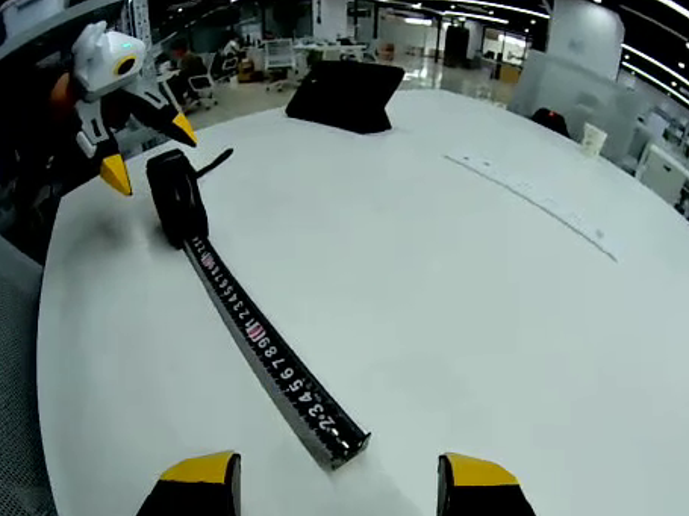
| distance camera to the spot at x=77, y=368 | 182 mm |
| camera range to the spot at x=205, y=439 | 155 mm |
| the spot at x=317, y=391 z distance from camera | 172 mm |
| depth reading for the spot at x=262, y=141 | 488 mm |
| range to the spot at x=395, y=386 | 187 mm |
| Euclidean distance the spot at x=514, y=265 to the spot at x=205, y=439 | 289 mm |
